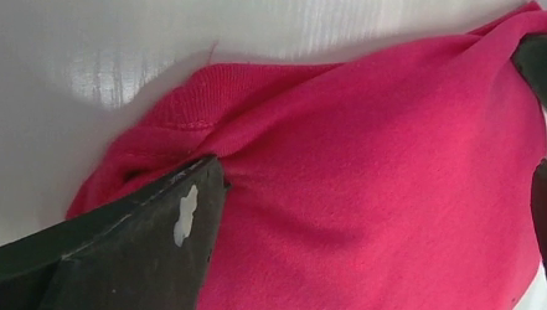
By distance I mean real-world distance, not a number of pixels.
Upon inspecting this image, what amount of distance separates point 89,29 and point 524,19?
0.637ft

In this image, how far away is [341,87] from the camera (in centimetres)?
17.5

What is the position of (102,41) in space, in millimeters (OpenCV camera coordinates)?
(-38, -26, 128)

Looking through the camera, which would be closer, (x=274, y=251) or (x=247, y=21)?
(x=247, y=21)

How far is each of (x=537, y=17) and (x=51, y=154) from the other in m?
0.22

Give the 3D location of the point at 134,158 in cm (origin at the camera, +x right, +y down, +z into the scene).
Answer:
(-3.4, 0.0, 14.3)

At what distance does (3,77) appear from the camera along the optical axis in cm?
12.0

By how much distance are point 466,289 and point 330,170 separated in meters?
0.13

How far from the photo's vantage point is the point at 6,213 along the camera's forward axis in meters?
0.13

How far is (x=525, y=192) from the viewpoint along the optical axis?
27.8cm

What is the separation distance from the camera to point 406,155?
19.1 centimetres

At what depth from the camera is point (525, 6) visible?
239 millimetres

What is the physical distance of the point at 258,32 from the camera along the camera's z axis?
0.502ft

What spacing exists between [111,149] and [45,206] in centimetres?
1.9

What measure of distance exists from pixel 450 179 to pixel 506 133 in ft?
0.17

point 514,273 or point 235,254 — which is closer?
point 235,254

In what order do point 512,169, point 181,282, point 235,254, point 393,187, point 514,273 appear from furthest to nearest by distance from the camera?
point 514,273, point 512,169, point 393,187, point 235,254, point 181,282

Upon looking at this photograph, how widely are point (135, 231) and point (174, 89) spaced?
50mm

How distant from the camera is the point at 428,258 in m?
0.23

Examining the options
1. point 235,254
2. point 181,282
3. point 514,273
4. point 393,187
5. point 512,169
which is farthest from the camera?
point 514,273

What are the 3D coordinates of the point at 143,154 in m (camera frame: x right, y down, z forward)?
(-0.032, -0.001, 0.144)

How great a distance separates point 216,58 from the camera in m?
0.15
